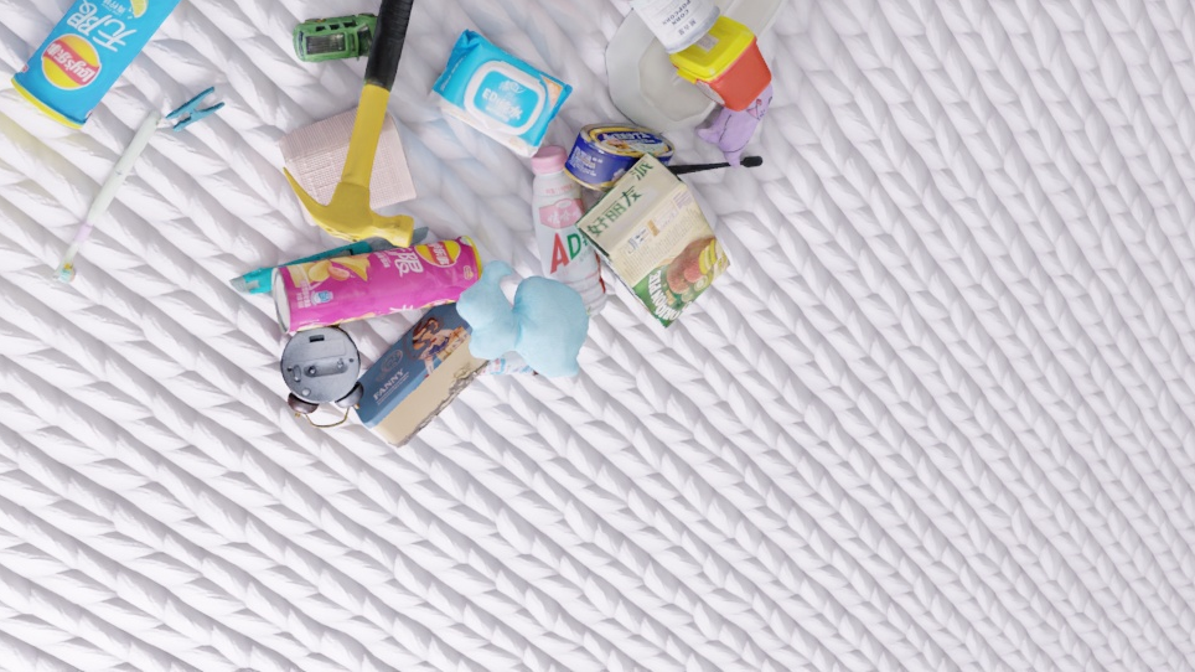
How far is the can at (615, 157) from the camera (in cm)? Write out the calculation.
Edges: (572, 176), (660, 134)
Real size parallel to the image plane ~ 10.7 cm
Size in pixels = sqrt((660 - 572)**2 + (176 - 134)**2) = 98 px
Focal length ~ 1140 px
Distance from the camera = focal length * real size / size in pixels = 1140 * 10.7 / 98 = 124.5 cm
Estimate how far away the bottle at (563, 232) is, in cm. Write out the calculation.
Edges: (549, 145), (591, 316)
Real size parallel to the image plane ~ 19.6 cm
Size in pixels = sqrt((591 - 549)**2 + (316 - 145)**2) = 176 px
Distance from the camera = focal length * real size / size in pixels = 1140 * 19.6 / 176 = 127.0 cm
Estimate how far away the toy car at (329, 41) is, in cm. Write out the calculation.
Edges: (293, 43), (373, 34)
Real size parallel to the image plane ~ 7.9 cm
Size in pixels = sqrt((373 - 293)**2 + (43 - 34)**2) = 81 px
Distance from the camera = focal length * real size / size in pixels = 1140 * 7.9 / 81 = 111.2 cm
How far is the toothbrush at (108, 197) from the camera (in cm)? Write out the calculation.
Edges: (155, 111), (59, 279)
Real size parallel to the image plane ~ 18.6 cm
Size in pixels = sqrt((155 - 59)**2 + (279 - 111)**2) = 193 px
Distance from the camera = focal length * real size / size in pixels = 1140 * 18.6 / 193 = 109.9 cm
